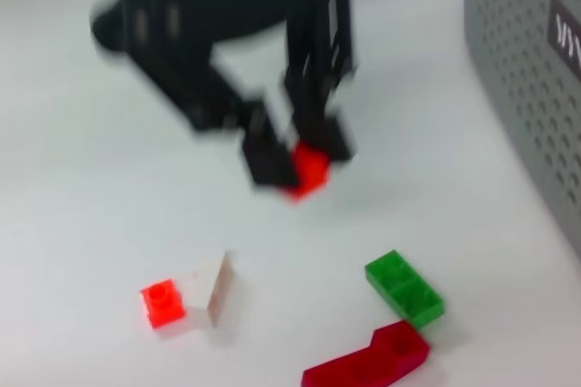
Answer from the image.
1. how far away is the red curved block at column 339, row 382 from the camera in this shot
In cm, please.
Estimated at 30.5 cm.
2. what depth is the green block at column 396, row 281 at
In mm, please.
I'd estimate 331 mm.
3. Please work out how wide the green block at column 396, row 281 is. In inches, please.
About 0.7 in.
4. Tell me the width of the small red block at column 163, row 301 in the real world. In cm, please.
Maybe 1.4 cm.
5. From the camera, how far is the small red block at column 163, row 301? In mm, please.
346 mm, roughly.
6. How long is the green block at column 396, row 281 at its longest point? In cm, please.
I'd guess 3.2 cm.
